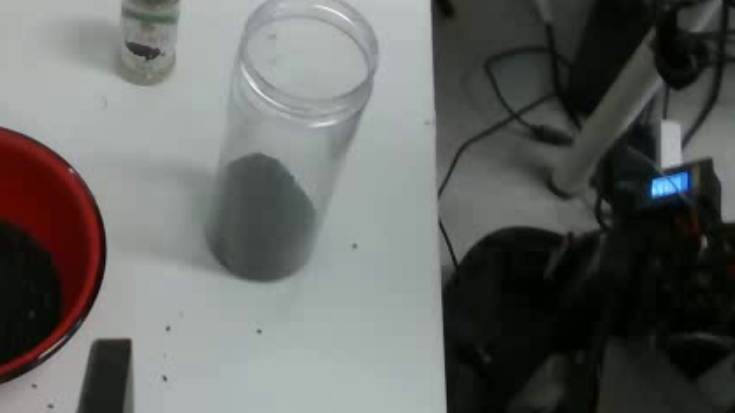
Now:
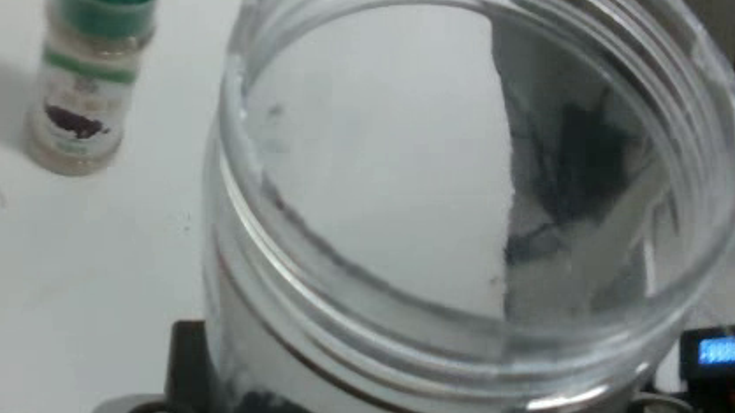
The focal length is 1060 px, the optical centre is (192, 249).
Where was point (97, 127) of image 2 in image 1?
[157, 52]
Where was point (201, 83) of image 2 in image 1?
[225, 20]
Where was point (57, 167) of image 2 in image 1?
[137, 80]
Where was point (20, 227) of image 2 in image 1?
[118, 118]
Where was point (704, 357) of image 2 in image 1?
[655, 191]
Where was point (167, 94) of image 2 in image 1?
[204, 29]
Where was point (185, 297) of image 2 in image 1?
[221, 152]
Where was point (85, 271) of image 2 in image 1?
[159, 141]
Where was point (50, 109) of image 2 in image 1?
[128, 45]
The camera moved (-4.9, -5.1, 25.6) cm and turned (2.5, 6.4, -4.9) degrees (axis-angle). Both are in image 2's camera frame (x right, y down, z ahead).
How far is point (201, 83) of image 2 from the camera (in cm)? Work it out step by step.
In image 1: (225, 20)
Lens distortion: small
With the camera's turn undone = (225, 20) rotated by (-2.5, -6.4, 4.9) degrees = (124, 66)
Shift in x = 124 - 201 = -77 px
Pixels from centre = 124 - 192 = -68 px
Depth = (focal length * move right - pixels from centre * move ahead) / shift = (1060 * (-4.9) - (-68) * 25.6) / (-77) = (-5194 - (-1740.8)) / (-77) = -3453.2 / (-77) = 44.8 cm
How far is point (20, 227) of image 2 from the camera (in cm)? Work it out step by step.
In image 1: (118, 118)
Lens distortion: small
With the camera's turn undone = (118, 118) rotated by (-2.5, -6.4, 4.9) degrees = (8, 152)
Shift in y = 152 - 227 = -75 px
Pixels from centre = 152 - 249 = -97 px
Depth = (focal length * move down - pixels from centre * move ahead) / shift = (1060 * (-5.1) - (-97) * 25.6) / (-75) = (-5406 - (-2483.2)) / (-75) = -2922.8 / (-75) = 39.0 cm
